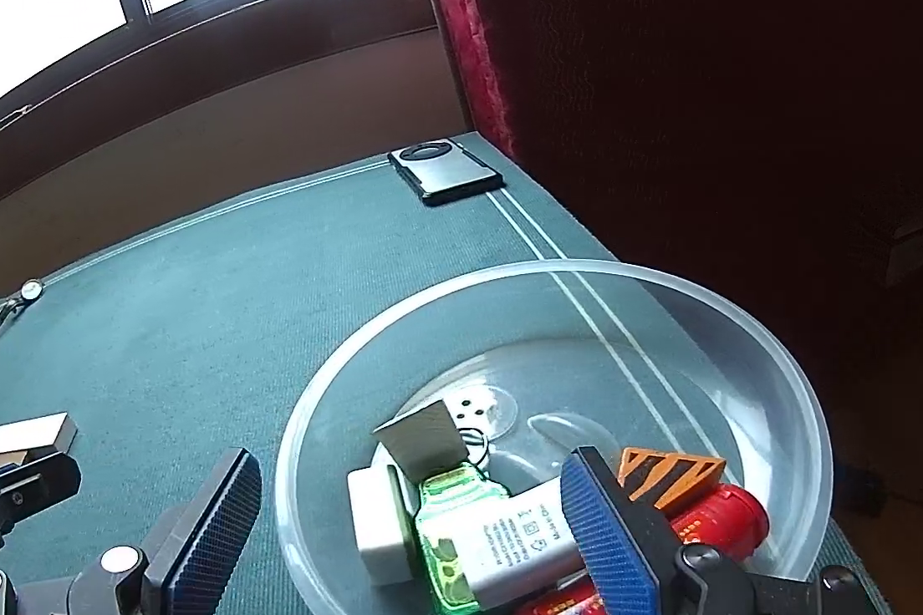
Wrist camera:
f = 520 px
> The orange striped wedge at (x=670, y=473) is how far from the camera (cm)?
The depth is 16.3cm.
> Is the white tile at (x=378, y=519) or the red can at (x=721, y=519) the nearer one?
I'd say the red can.
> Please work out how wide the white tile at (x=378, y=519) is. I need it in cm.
Looks like 2.1cm.
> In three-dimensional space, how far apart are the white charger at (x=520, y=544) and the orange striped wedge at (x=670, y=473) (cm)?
About 6.3cm.
